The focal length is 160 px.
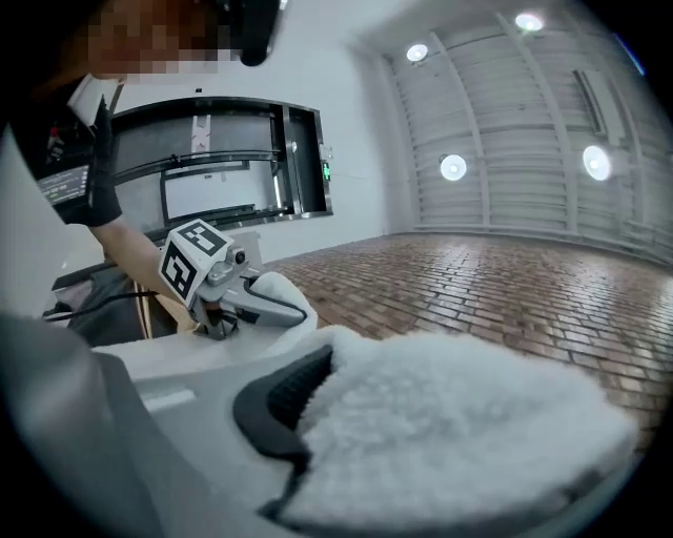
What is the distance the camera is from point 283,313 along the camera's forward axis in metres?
0.154

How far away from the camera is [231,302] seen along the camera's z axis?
0.452ft
